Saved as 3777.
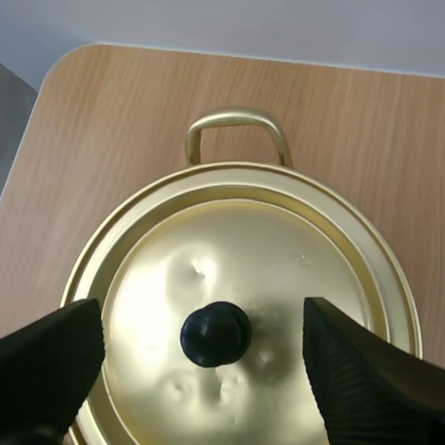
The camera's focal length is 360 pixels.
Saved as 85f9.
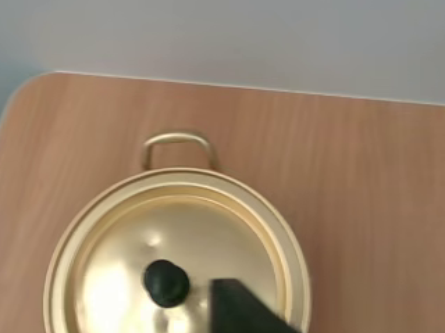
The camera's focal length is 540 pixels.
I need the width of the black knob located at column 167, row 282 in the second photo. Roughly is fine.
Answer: 3 cm
